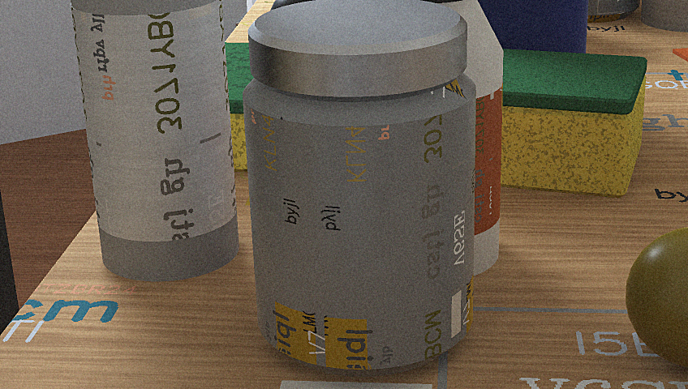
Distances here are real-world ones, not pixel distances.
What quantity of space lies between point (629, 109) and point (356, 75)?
0.173 m

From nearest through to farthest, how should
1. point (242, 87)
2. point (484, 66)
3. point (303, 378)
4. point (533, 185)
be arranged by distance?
1. point (303, 378)
2. point (484, 66)
3. point (533, 185)
4. point (242, 87)

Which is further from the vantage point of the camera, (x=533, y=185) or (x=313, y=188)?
(x=533, y=185)

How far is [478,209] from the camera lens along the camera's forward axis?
14.66 inches

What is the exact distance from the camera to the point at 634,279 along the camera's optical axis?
12.44 inches

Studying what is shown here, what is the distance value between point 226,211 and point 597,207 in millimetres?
144

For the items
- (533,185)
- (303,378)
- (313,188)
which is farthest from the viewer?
(533,185)

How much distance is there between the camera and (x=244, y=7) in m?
3.572

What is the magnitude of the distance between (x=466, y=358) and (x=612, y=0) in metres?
0.416

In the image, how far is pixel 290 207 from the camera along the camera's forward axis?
0.304 meters

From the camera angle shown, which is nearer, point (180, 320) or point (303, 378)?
point (303, 378)

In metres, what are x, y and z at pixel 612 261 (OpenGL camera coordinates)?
(0.092, -0.023, -0.388)

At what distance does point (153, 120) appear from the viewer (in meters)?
0.362

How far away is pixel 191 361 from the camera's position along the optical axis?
334 millimetres

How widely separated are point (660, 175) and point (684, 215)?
0.137 ft

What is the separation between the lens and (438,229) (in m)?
0.307

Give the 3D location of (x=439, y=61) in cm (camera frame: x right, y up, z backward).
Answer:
(2.5, 3.5, -29.3)

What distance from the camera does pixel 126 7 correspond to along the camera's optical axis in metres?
0.348

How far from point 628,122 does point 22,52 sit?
10.033 ft

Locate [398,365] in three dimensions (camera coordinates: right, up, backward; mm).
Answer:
(15, -48, -316)

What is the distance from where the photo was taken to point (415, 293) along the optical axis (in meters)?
0.310

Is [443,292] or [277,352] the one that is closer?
[443,292]

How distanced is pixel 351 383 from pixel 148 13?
13.0 centimetres
